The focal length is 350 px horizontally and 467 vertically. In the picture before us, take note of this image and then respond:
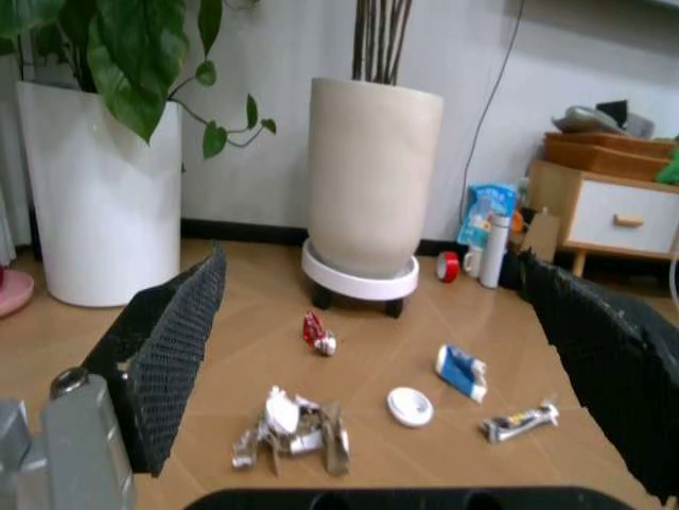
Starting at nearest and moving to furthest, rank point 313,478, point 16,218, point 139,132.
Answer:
point 313,478 < point 139,132 < point 16,218

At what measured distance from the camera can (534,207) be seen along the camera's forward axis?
147.8 cm

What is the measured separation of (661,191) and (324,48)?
1359 millimetres

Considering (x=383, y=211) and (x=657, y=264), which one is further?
(x=657, y=264)

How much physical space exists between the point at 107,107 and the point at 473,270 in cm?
127.7

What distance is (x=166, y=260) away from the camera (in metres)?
1.001

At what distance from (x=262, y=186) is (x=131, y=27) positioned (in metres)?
0.708

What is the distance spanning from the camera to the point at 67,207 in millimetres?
830

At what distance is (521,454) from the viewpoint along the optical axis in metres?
0.684

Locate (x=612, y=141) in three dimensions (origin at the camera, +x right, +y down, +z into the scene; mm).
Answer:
(1020, -323, 1262)

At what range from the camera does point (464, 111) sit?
1.452 m

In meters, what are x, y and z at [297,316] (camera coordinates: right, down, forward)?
(-0.114, 0.126, 1.008)

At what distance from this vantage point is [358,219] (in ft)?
3.115

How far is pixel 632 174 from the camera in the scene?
1315 mm

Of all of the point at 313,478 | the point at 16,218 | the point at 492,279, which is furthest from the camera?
the point at 492,279

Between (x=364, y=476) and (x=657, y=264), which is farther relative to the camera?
(x=657, y=264)

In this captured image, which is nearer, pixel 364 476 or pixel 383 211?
pixel 364 476

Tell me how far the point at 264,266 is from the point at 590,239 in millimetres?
1253

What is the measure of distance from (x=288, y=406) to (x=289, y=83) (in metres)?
1.011

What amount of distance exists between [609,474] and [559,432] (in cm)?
9.6

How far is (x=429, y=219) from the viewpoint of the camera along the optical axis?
1.548 m

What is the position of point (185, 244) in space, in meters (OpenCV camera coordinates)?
(-0.592, -0.040, 1.340)

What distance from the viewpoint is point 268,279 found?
3.828ft
